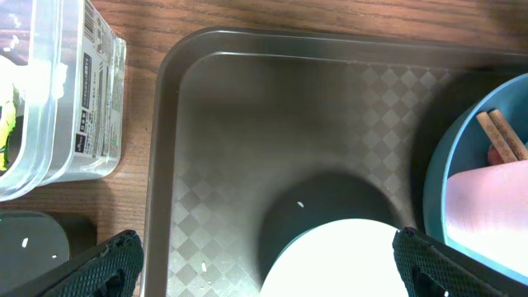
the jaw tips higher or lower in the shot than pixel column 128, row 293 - Higher.
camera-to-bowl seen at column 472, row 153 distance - 21.9 centimetres.
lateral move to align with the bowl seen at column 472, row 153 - Right: 17.1 centimetres.
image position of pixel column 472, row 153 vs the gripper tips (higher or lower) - Higher.
